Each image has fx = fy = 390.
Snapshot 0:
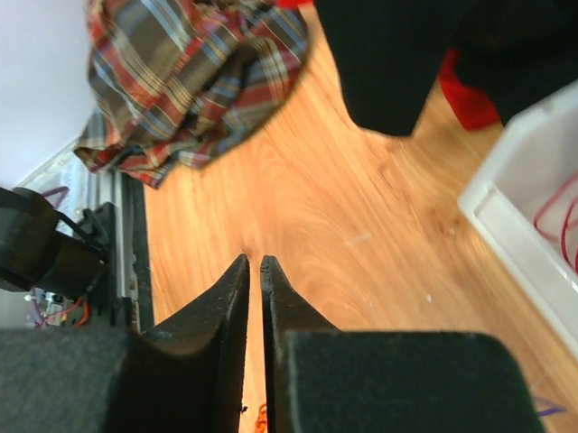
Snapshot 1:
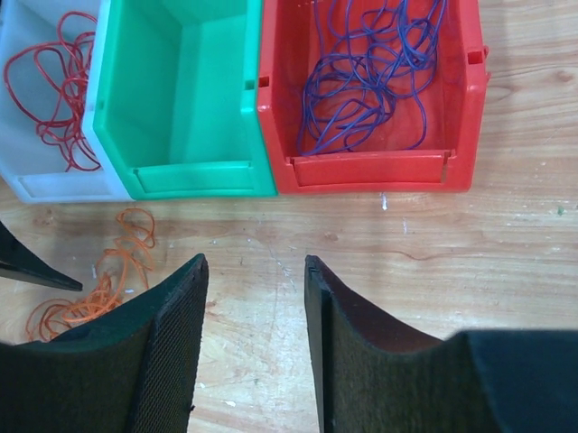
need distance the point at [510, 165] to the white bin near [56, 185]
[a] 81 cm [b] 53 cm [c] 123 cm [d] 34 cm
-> [d] 34 cm
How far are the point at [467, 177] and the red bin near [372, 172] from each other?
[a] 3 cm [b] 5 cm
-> [b] 5 cm
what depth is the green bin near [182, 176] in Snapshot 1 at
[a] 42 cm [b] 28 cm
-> [b] 28 cm
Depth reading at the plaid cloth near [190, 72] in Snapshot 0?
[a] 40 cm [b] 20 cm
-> [a] 40 cm
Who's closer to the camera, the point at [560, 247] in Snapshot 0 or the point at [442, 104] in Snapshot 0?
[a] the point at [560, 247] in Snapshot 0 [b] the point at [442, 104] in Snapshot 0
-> [a] the point at [560, 247] in Snapshot 0
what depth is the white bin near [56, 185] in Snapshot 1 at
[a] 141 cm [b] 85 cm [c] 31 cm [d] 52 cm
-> [c] 31 cm
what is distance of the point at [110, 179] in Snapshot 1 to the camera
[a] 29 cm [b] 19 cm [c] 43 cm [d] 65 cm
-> [a] 29 cm
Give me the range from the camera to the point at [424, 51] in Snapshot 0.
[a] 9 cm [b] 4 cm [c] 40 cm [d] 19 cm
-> [d] 19 cm
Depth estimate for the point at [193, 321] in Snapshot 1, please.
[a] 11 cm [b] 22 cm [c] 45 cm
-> [a] 11 cm
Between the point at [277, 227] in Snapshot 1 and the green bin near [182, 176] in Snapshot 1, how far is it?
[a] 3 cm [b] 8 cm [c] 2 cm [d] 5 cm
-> [b] 8 cm
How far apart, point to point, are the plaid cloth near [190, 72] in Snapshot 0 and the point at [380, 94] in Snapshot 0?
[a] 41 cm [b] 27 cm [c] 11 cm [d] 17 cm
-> [b] 27 cm
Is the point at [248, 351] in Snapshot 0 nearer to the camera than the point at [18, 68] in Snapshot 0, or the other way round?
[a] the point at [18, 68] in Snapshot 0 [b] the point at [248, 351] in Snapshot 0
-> [b] the point at [248, 351] in Snapshot 0
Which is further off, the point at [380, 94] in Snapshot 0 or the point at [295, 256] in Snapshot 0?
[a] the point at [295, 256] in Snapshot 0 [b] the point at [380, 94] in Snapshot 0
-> [a] the point at [295, 256] in Snapshot 0
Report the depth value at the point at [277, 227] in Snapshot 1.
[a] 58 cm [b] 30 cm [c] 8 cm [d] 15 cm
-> [b] 30 cm
